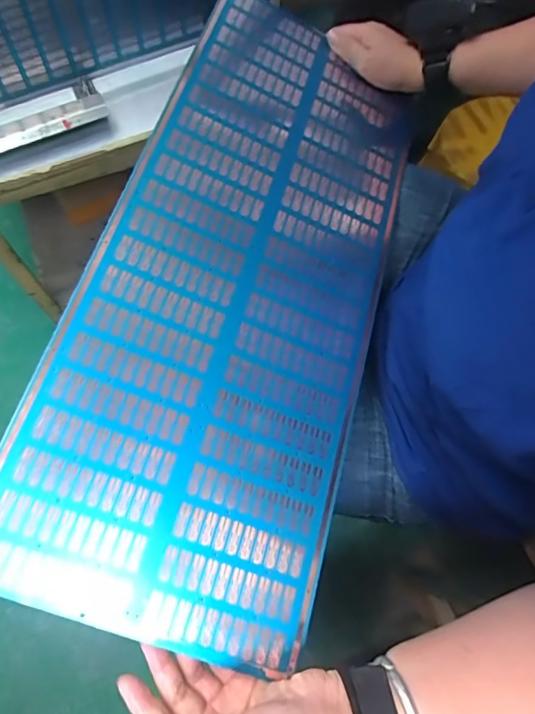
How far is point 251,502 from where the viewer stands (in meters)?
0.347

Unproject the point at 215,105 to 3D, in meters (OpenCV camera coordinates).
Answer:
(-0.053, -0.243, 0.427)

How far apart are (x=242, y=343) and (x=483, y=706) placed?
276mm

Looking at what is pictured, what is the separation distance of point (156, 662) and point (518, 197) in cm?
38.5

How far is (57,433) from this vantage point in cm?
30.2

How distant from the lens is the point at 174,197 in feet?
1.252

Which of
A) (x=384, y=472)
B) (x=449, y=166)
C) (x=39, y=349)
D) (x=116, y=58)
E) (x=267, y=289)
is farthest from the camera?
(x=39, y=349)

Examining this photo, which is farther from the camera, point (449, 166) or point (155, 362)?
point (449, 166)

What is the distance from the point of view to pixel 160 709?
284 millimetres

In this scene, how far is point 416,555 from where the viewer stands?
888 mm

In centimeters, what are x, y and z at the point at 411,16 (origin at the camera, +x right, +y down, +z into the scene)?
(14.3, -35.0, 48.2)

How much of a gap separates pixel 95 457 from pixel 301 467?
0.536 ft

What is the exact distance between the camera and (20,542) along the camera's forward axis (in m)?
0.275

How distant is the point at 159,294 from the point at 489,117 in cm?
72.0

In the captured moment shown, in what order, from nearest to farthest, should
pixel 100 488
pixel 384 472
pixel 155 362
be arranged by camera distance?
1. pixel 100 488
2. pixel 155 362
3. pixel 384 472

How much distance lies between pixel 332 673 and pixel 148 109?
648mm

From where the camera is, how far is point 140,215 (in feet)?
1.194

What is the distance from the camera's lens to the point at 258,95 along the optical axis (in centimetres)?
45.5

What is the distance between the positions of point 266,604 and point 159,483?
4.64 inches

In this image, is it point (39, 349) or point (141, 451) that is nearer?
point (141, 451)

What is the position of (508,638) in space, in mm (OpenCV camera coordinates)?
(146, 175, 305)

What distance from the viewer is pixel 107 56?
1.754 feet
